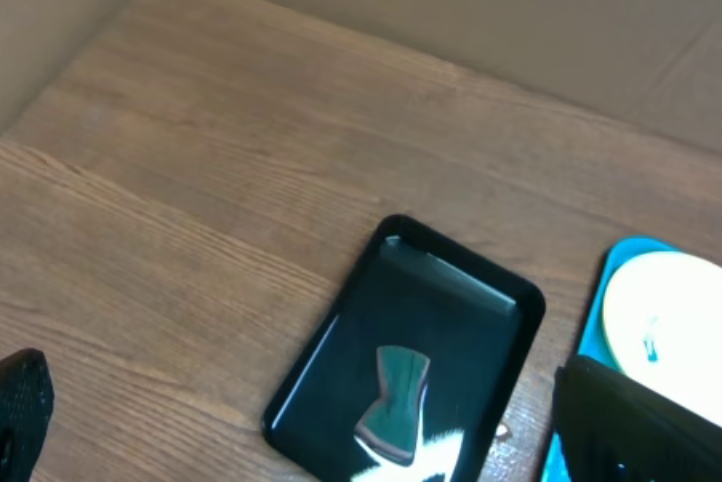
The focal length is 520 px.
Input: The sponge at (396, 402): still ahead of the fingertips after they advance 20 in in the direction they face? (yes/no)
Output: No.
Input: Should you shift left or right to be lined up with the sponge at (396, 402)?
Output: Right.
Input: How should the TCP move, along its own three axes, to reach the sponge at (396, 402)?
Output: 3.5 in to the right; 12.9 in down; 11.4 in forward.
